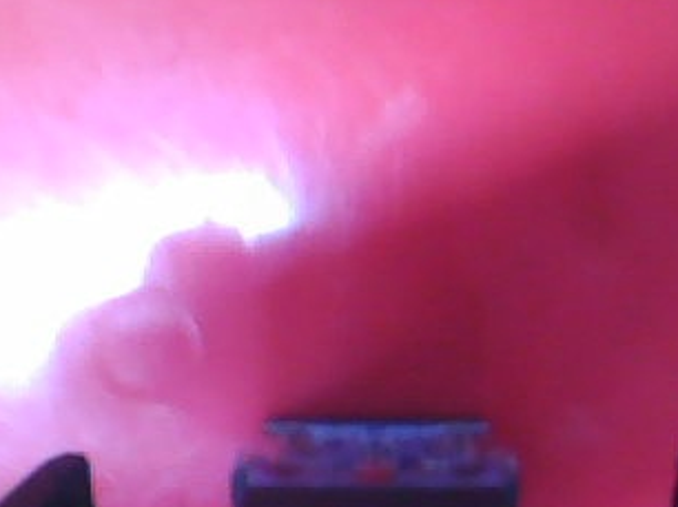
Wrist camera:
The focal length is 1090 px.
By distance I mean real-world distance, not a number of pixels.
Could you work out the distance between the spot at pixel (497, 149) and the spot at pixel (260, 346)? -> 4.3 cm
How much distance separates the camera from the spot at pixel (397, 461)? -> 14.1 cm
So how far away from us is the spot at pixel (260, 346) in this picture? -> 15.3 cm
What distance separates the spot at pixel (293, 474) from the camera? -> 13.5 cm
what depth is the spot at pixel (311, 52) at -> 14.5 cm
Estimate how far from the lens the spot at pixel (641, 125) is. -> 14.6 cm
